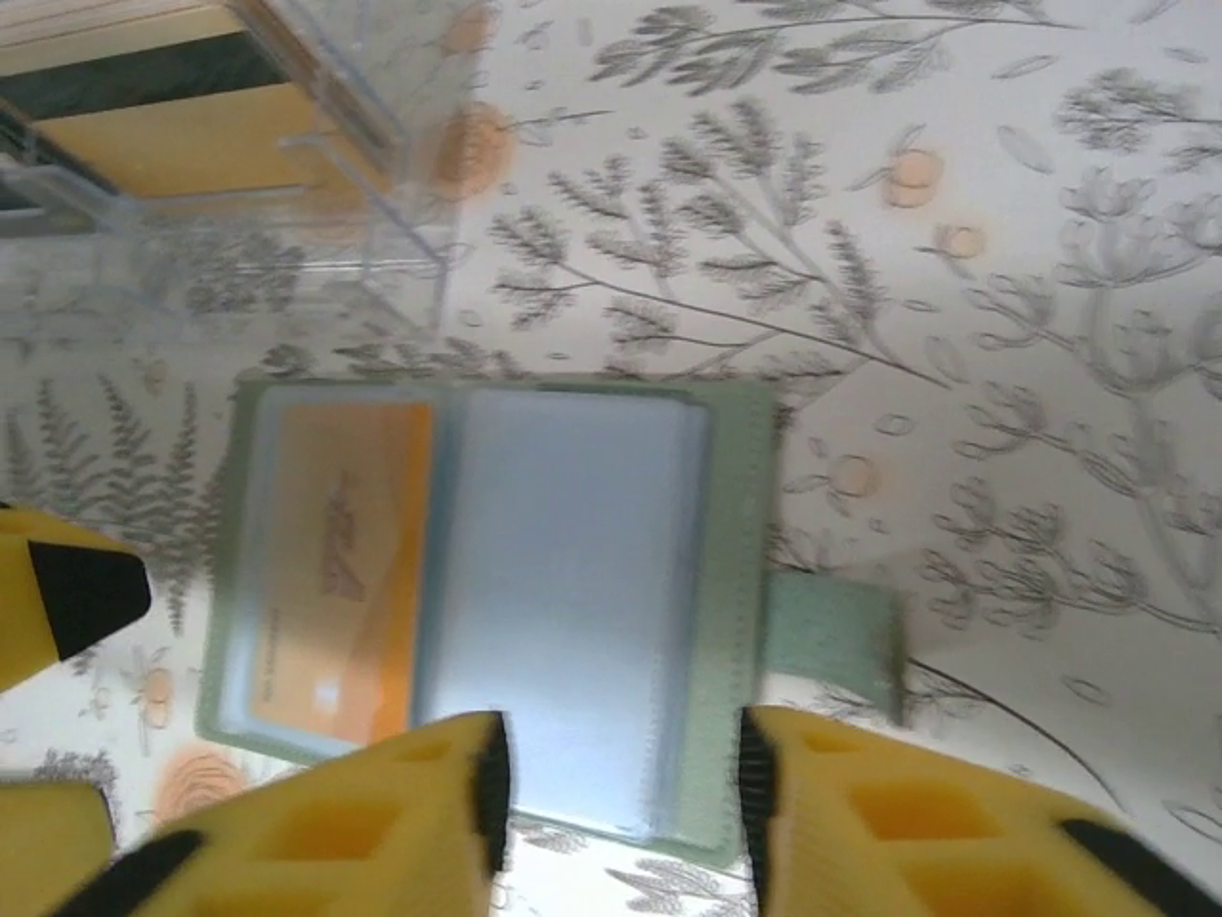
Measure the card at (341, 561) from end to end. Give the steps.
Physical size ~ 8.8 cm
Endpoints: (325, 735), (357, 404)
Size in the image = sqrt((357 - 325)**2 + (735 - 404)**2) = 333 px
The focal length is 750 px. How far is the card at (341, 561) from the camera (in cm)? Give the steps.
Distance from the camera = focal length * physical size / size in the image = 750 * 8.8 / 333 = 19.8 cm
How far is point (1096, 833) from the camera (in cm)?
6.1
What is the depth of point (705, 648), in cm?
15.9
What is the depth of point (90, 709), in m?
0.233
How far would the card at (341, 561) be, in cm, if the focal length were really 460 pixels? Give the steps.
Distance from the camera = focal length * physical size / size in the image = 460 * 8.8 / 333 = 12.2 cm
